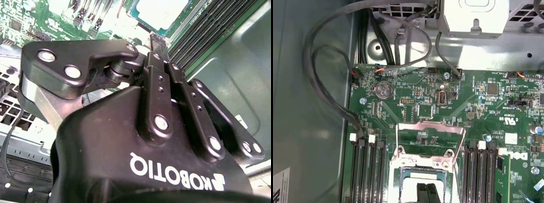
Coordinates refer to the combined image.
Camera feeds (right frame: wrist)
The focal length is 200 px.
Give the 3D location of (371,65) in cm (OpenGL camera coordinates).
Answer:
(-4.4, 4.3, -23.0)

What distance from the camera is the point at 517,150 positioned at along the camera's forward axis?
22.1 cm

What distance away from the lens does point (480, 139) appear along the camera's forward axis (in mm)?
226

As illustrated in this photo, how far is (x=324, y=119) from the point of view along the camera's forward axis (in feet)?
0.565

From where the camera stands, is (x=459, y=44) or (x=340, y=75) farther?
(x=459, y=44)

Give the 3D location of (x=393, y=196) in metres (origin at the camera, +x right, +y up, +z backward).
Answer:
(-0.017, -0.105, -0.218)

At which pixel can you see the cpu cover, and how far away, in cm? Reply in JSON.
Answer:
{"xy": [427, 126], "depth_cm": 21.9}

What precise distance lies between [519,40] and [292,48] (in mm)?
244

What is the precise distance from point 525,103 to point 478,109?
0.048 m

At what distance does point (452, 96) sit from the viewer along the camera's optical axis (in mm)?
222

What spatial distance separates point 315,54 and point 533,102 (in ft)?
0.740

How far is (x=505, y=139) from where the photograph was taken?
0.221 metres

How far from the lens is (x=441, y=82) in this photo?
227 mm

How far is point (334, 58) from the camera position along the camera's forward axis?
18.4 cm

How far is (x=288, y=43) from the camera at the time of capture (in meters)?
0.115

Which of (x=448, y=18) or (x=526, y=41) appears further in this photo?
(x=526, y=41)

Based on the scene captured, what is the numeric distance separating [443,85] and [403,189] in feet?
0.394

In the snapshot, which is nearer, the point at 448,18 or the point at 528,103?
the point at 448,18
